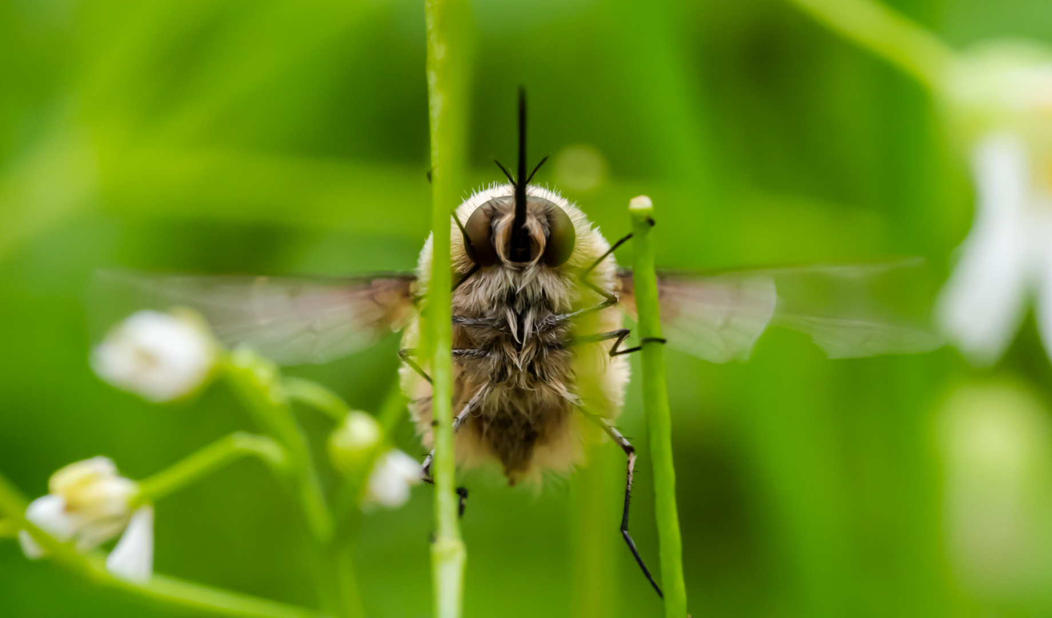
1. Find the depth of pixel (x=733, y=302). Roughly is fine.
About 0.05 m.
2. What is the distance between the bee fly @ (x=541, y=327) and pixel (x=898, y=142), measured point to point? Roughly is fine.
About 0.02 m.
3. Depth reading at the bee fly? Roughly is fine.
About 0.05 m.
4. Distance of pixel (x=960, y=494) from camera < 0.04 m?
No.
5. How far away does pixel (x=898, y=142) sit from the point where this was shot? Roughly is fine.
About 0.06 m.
